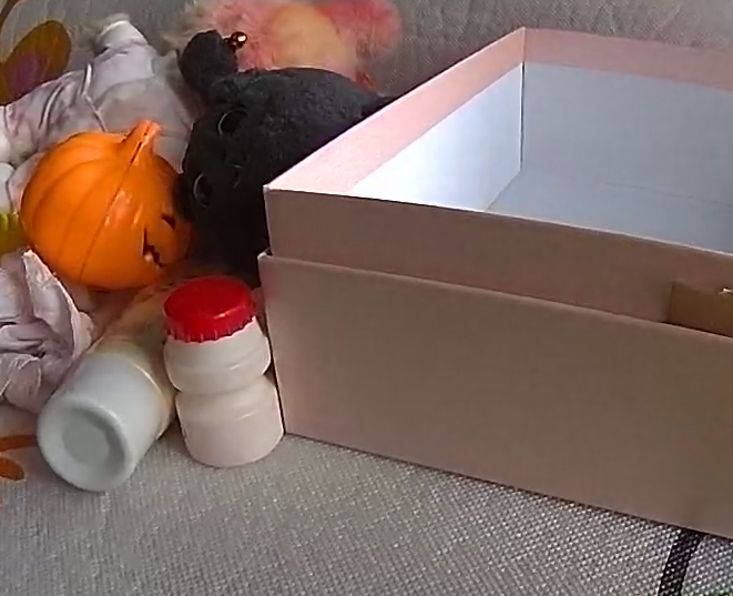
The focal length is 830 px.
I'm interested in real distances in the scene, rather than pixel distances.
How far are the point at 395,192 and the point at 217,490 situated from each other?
100 millimetres

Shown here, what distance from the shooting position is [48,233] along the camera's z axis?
0.24 metres

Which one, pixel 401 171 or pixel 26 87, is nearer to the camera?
pixel 401 171

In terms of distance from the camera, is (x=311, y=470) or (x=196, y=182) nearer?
(x=311, y=470)

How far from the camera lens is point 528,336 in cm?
16.8

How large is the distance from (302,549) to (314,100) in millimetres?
129

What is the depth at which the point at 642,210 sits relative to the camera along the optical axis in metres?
0.32

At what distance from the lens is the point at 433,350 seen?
180mm

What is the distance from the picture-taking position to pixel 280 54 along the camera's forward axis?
32.5 cm

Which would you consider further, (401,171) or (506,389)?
(401,171)

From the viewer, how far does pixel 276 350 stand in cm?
20.0

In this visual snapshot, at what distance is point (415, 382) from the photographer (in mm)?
186

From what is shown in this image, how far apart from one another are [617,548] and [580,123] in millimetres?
212

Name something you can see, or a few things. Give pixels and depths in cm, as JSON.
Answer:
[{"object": "mat", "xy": [414, 559], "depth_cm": 17.4}, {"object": "empty pink box", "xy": [724, 304], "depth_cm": 14.5}]

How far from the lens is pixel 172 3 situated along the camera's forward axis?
0.44 meters

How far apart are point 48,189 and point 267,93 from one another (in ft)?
0.24

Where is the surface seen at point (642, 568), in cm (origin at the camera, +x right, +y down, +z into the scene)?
(5.9, 5.7, 16.4)

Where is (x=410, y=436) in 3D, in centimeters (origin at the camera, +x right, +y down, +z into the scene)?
(1.0, 3.3, 19.5)
